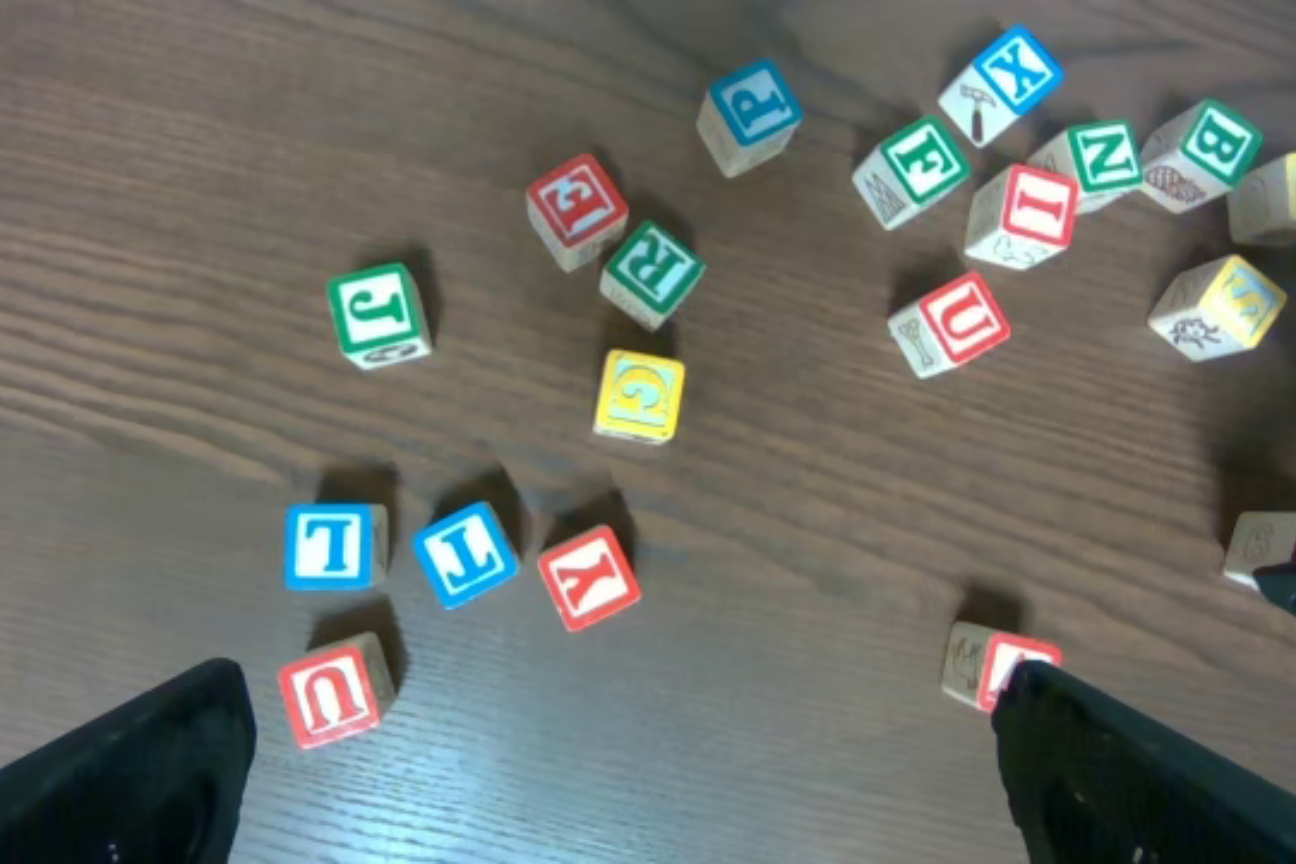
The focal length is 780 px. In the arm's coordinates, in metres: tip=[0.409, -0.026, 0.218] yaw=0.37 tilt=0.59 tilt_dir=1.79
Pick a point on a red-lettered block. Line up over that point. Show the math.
Red-lettered block: pixel (589, 574)
Going straight down, the gripper lands at: (561, 589)
Offset right in the image ≈ 0.010 m
Offset up in the image ≈ 0.005 m
Image right, in the arm's axes = (cos(yaw), sin(yaw)) = (cos(0.37), sin(0.37)) = (0.932, 0.362)
Image up, in the arm's axes = (-sin(yaw), cos(yaw)) = (-0.362, 0.932)
Move = offset right × image right + offset up × image up = 0.010 × (0.932, 0.362) + 0.005 × (-0.362, 0.932) = (0.008, 0.008) m
New position = tip + move = (0.409, -0.026) + (0.008, 0.008) = (0.417, -0.018) m
Length of the move = √(0.008² + 0.008²) = 0.011 m
Lined up to begin with (within 0.02 m)? 0.011 < 0.02, so yes
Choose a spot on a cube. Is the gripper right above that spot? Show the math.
Cube: pixel (913, 169)
Going straight down, the gripper lands at: (561, 589)
Offset right in the image ≈ 0.137 m
Offset up in the image ≈ 0.166 m
Image right, in the arm's axes = (cos(yaw), sin(yaw)) = (cos(0.37), sin(0.37)) = (0.932, 0.362)
Image up, in the arm's axes = (-sin(yaw), cos(yaw)) = (-0.362, 0.932)
Move = offset right × image right + offset up × image up = 0.137 × (0.932, 0.362) + 0.166 × (-0.362, 0.932) = (0.068, 0.204) m
New position = tip + move = (0.409, -0.026) + (0.068, 0.204) = (0.477, 0.178) m
Length of the move = √(0.068² + 0.204²) = 0.215 m
Lined up (within 0.02 m)? 0.215 ≥ 0.02, so no
